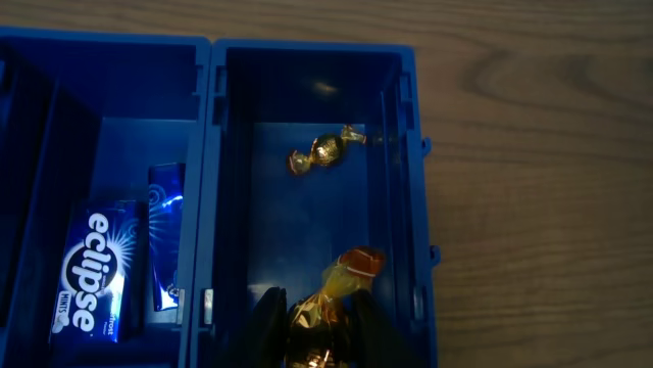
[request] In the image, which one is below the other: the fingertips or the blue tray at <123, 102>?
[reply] the fingertips
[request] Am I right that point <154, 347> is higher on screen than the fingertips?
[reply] no
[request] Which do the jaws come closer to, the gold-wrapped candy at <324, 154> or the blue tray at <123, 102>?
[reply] gold-wrapped candy
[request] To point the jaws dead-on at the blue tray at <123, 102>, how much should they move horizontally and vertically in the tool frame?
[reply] 12.5 cm left, 2.3 cm up
